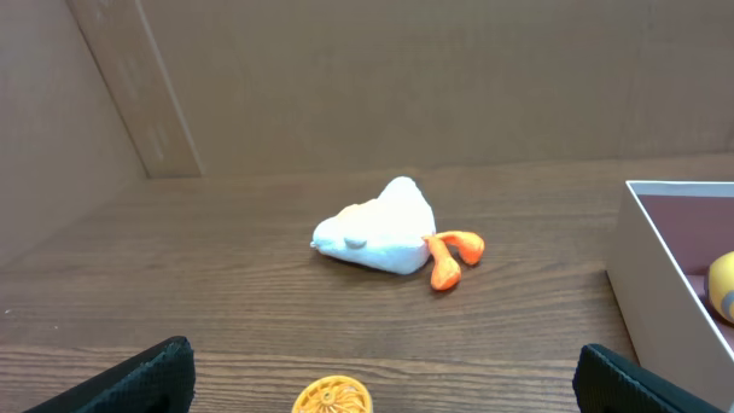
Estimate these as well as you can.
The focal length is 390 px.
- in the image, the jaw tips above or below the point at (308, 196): below
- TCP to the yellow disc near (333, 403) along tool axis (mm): 99
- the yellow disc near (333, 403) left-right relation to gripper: left
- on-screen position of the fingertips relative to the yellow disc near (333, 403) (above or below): above
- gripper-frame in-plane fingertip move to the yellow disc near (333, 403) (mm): 34 to the left / 141 down
